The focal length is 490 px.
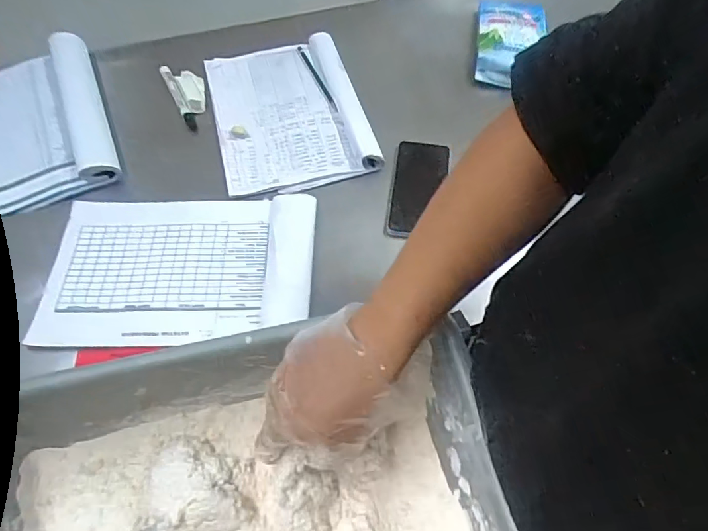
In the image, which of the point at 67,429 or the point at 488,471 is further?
the point at 67,429

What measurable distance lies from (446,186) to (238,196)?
38.4 cm

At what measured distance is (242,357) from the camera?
435mm

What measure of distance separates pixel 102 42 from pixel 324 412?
1047 mm

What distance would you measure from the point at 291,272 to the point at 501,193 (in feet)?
1.060

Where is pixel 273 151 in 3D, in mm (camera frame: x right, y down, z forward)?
(-118, -168, 731)

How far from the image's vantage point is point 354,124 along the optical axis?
0.787 meters

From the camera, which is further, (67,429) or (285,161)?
(285,161)

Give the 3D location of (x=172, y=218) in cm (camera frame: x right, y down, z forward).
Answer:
(-24.5, -6.3, 66.7)

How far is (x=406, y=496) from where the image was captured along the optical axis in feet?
1.577

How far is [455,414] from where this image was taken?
0.421 meters

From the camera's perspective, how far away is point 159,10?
38.84 inches

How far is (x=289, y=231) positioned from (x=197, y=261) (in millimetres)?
124

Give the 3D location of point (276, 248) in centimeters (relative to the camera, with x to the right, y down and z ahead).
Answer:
(-10.1, -2.2, 64.6)

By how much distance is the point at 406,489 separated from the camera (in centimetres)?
48.3

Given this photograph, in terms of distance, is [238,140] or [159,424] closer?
[159,424]

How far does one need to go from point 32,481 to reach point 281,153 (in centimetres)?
49.7

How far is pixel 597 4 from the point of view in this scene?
1.071 meters

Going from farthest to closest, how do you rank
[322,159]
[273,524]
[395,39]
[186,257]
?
[395,39] > [322,159] > [186,257] > [273,524]

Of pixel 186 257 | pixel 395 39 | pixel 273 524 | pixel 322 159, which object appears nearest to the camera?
pixel 273 524

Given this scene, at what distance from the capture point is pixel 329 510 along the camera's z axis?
1.510ft

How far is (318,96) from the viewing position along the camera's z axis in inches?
31.25

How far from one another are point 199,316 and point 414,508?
32.3 centimetres
